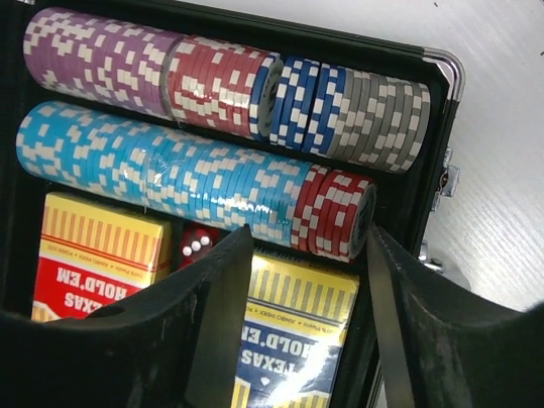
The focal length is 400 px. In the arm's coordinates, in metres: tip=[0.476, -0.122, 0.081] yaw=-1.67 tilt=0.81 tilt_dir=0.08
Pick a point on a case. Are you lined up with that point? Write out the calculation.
Case: pixel (409, 195)
Spot straight below the gripper: (317, 230)
Gap right in the picture: about 0.037 m
Gap up in the picture: about 0.014 m
Picture right, in the arm's axes = (cos(yaw), sin(yaw)) = (cos(-1.67), sin(-1.67)) = (-0.099, -0.995)
Picture up, in the arm's axes = (-sin(yaw), cos(yaw)) = (0.995, -0.099)
Move = gap right * picture right + gap up * picture up = 0.037 * (-0.099, -0.995) + 0.014 * (0.995, -0.099) = (0.010, -0.038) m
Target = tip + move = (0.476, -0.122) + (0.010, -0.038) = (0.486, -0.160) m
Length of the move = sqrt(0.010^2 + (-0.038)^2) = 0.039 m
Lined up (within 0.02 m)? 0.039 >= 0.02, so no
